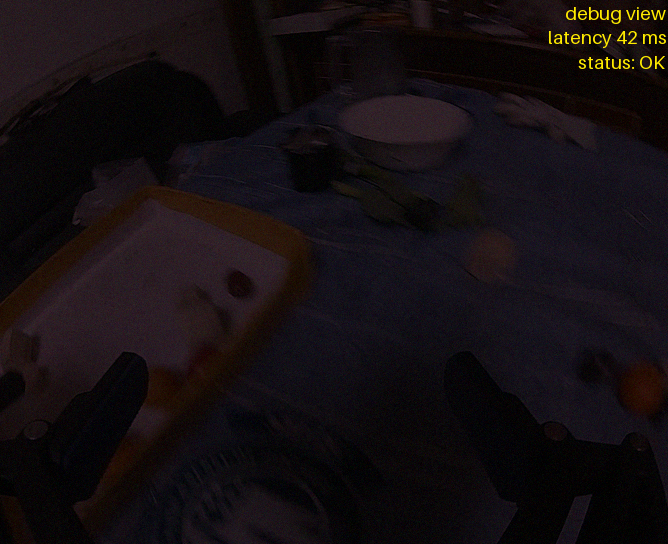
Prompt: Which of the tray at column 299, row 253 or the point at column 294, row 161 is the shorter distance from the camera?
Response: the tray at column 299, row 253

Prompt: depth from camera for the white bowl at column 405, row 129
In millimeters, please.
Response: roughly 421 mm

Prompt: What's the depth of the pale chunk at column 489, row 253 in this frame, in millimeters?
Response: roughly 251 mm

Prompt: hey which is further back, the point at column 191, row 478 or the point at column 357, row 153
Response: the point at column 357, row 153

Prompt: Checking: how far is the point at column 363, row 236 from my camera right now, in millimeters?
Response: roughly 317 mm

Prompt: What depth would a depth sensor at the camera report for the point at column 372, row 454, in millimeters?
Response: roughly 188 mm

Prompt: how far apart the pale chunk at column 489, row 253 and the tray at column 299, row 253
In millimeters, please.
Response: roughly 144 mm

